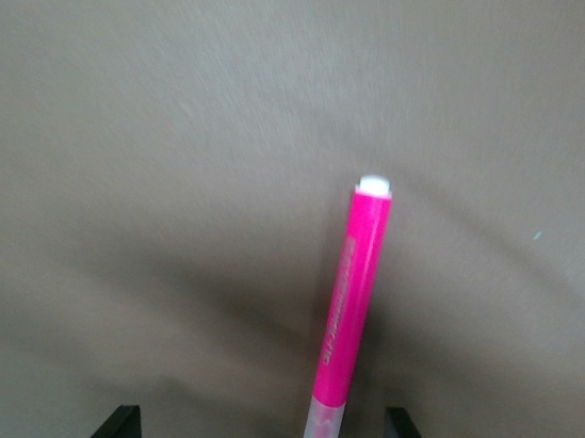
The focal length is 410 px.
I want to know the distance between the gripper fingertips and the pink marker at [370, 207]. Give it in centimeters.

9.2 centimeters

